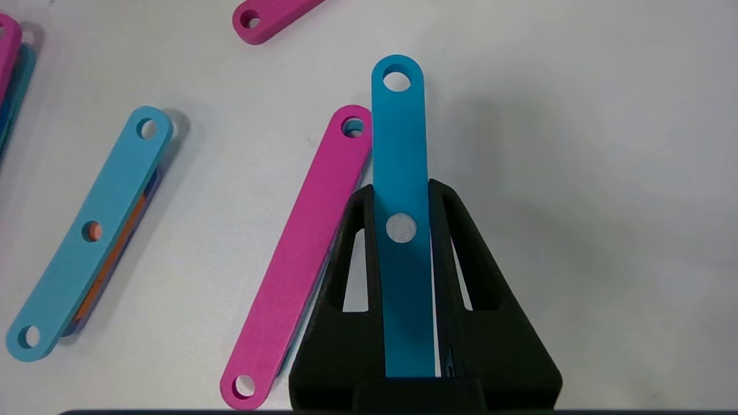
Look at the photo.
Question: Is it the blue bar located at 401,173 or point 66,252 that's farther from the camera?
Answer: point 66,252

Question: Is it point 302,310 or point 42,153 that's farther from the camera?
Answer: point 42,153

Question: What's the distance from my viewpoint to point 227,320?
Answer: 6.4 in

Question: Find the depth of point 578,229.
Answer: 6.0 in

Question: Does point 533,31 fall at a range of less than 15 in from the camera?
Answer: yes

